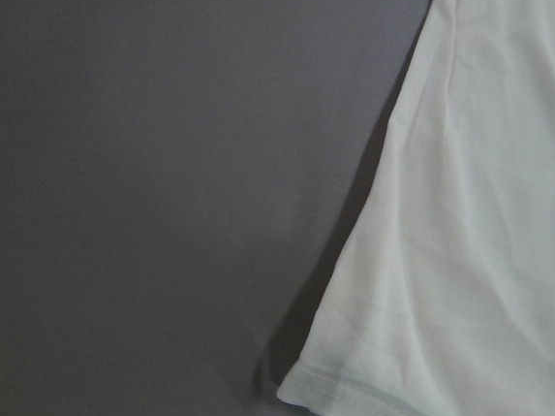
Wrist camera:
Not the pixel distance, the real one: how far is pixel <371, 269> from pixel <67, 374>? about 11.9 cm
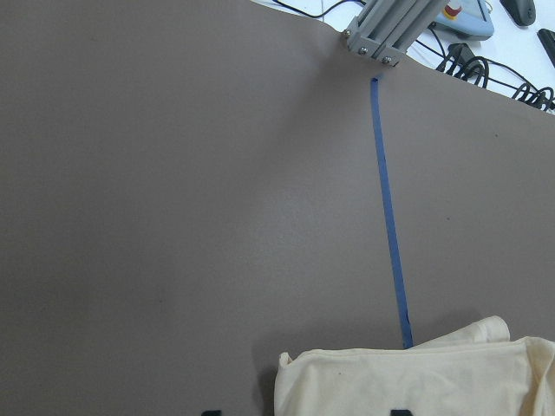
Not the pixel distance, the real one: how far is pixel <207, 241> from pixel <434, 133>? about 29.8 cm
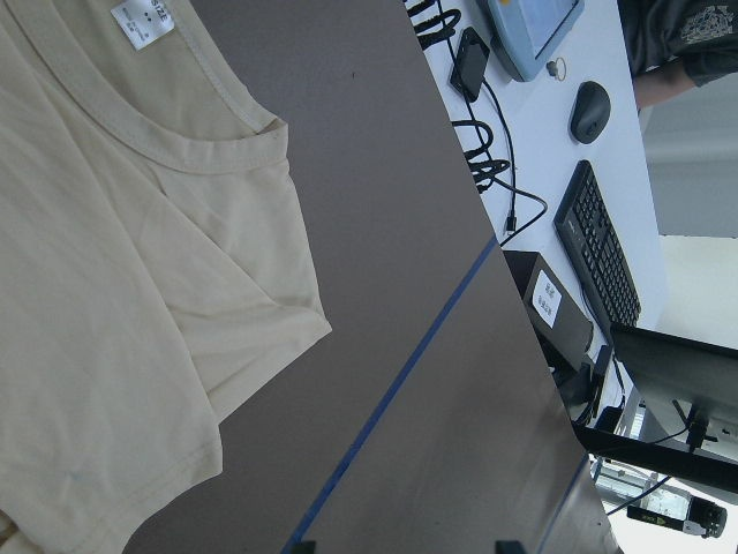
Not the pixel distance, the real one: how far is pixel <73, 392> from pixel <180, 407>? about 5.5 cm
